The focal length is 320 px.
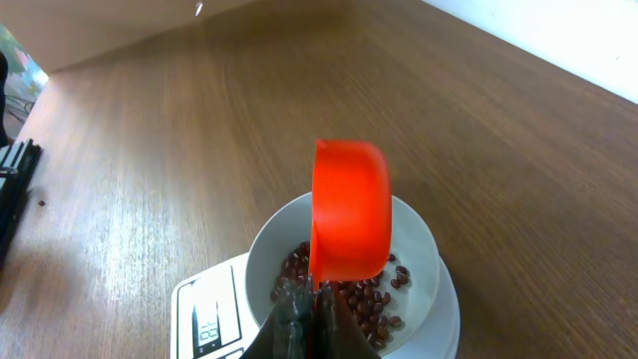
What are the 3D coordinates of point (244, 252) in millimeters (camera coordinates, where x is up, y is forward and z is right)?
(-74, 323, -71)

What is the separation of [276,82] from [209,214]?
0.889 ft

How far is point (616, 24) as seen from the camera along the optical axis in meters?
0.346

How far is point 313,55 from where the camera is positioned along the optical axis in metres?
0.581

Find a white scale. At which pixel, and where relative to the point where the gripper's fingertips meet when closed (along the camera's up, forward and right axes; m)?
(189,291), offset (-0.065, 0.191, -0.112)

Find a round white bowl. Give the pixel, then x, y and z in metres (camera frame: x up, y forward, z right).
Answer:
(419, 234), at (-0.036, 0.210, 0.067)

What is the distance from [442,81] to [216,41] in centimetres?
50.4

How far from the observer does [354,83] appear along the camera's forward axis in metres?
0.492

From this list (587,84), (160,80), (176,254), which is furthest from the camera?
(160,80)

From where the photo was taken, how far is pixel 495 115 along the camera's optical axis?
1.269ft

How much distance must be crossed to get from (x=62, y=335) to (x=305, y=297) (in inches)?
13.53

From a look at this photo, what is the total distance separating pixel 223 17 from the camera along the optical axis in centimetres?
81.2

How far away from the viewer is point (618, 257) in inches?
9.96

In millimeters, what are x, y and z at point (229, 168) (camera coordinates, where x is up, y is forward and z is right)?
(14, 415, -111)

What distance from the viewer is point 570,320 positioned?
0.231 metres

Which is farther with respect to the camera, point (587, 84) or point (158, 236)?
point (587, 84)

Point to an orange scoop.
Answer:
(349, 214)

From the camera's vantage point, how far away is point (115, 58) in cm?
77.0

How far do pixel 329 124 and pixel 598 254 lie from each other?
1.006 feet

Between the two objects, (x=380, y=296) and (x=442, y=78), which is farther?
(x=442, y=78)
